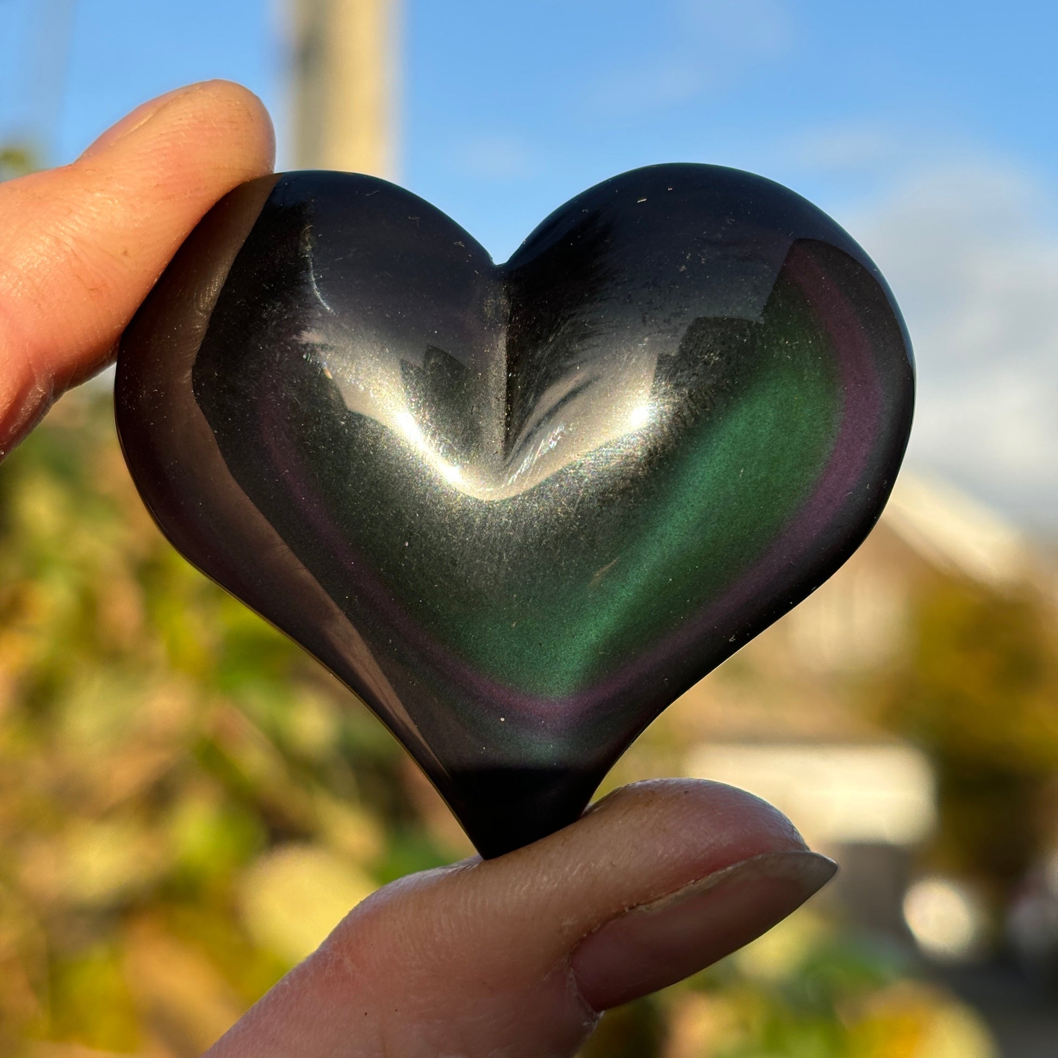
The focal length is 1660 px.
Estimate how far from the lens the spot at pixel <596, 229> is. (Unit: cm)
Approximately 12.1 centimeters.
Does the spot at pixel <349, 371> lie beyond 30 centimeters of the camera?
No.
Give me the depth of the rainbow obsidian heart. (Unit: cm)
Approximately 11.9 centimeters.
Camera distance of the spot at pixel <478, 401> in cm?
Approximately 12.0 centimeters.
How far are the rainbow obsidian heart @ <516, 450> and the spot at pixel <596, 229> from each other in cm?
Approximately 1.7 centimeters.
What's the distance to the spot at pixel <852, 337> from the camera position in cm?
Approximately 12.1 centimeters.
